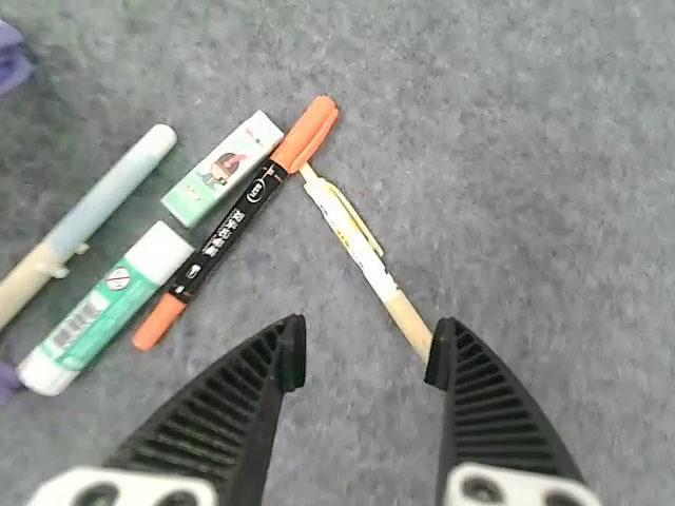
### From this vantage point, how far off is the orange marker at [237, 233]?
21.7 centimetres.

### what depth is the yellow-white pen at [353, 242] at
22.6 centimetres.

